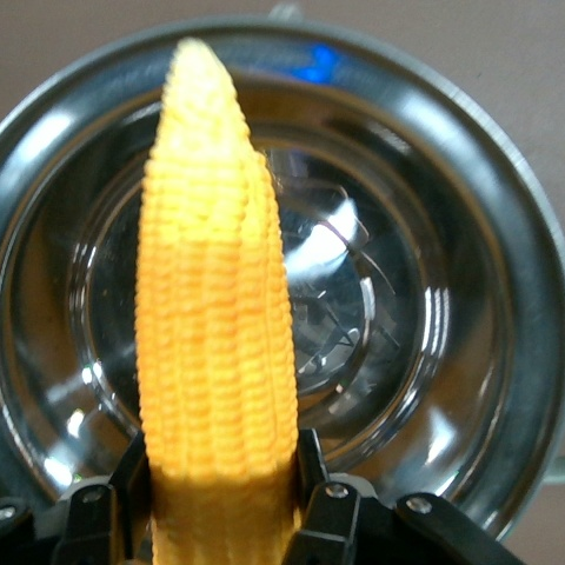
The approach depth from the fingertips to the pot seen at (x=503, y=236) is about two centimetres.
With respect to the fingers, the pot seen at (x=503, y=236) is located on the right.
